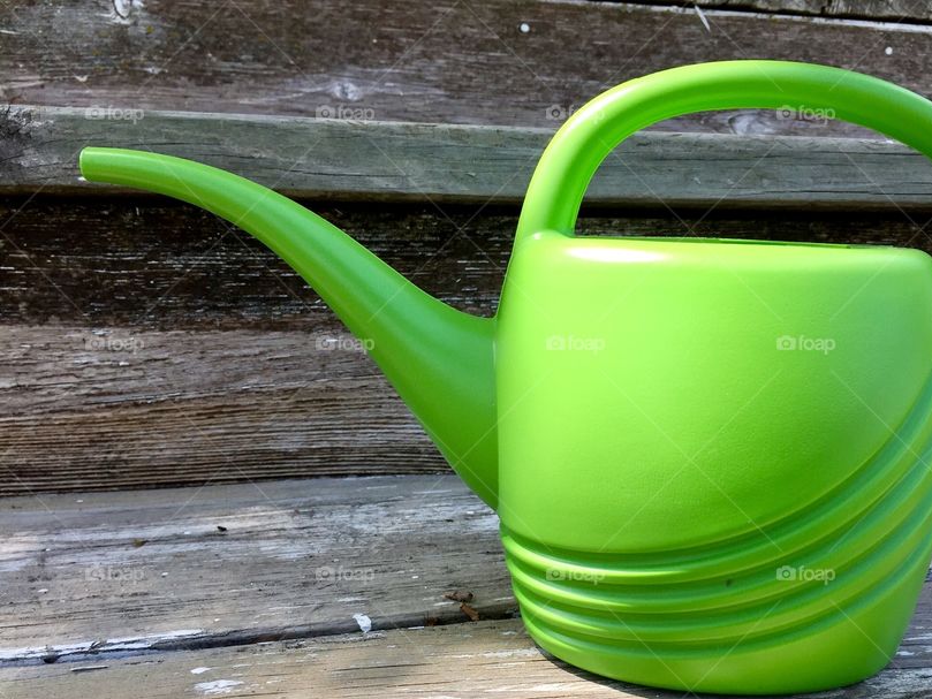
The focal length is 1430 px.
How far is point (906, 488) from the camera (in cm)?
53.6
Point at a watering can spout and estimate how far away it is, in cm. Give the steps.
Position in the image: (357, 296)
Edges: (88, 147), (495, 431)
Apparent size = sqrt((495 - 88)**2 + (431 - 147)**2) = 496 px
Physical size ~ 20.4 cm
Depth = focal length * physical size / apparent size = 1430 * 20.4 / 496 = 58.8 cm
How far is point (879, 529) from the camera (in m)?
0.530
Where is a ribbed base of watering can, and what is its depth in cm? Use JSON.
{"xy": [757, 582], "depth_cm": 52.5}
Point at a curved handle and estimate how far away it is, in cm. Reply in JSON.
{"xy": [863, 112], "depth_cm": 56.2}
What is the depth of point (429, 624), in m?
0.619
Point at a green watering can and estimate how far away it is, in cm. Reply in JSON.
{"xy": [696, 393], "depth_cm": 51.4}
